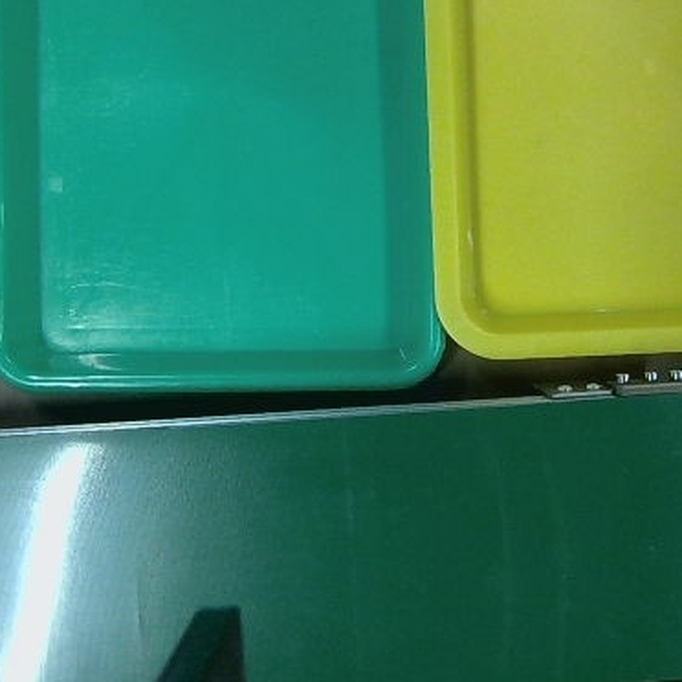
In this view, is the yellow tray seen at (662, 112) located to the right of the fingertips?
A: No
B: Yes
B
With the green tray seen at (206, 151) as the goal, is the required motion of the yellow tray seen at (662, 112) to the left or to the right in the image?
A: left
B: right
A
